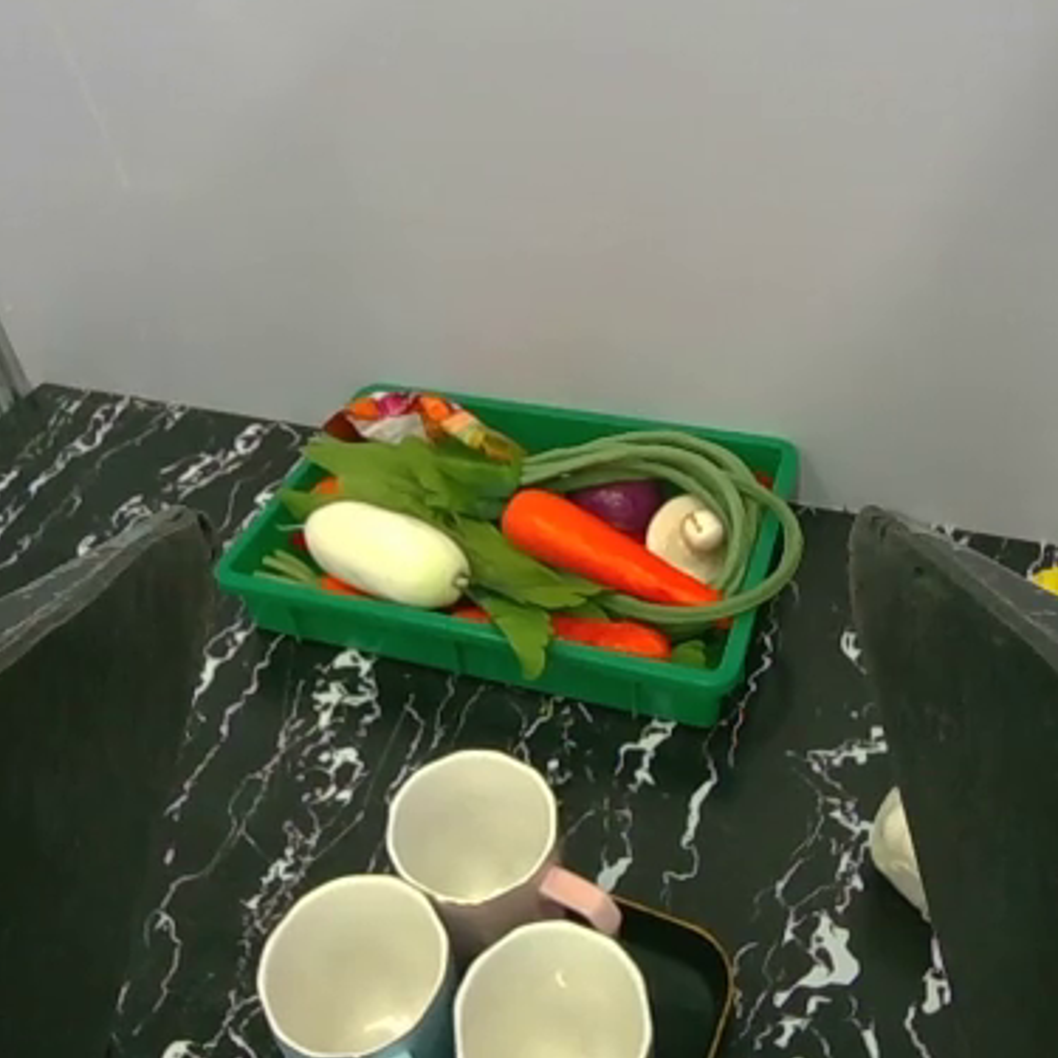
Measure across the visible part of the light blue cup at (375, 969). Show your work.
True size: about 8.3 cm
Endpoints: (260, 969), (450, 969)
Apparent size = 450 - 260 = 190 px
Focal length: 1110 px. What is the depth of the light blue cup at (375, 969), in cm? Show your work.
Distance from the camera = focal length * true size / apparent size = 1110 * 8.3 / 190 = 48.5 cm
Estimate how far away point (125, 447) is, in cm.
101.5
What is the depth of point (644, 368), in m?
0.850
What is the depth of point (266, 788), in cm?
69.6
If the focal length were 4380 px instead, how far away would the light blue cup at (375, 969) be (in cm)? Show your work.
Distance from the camera = focal length * true size / apparent size = 4380 * 8.3 / 190 = 191.3 cm
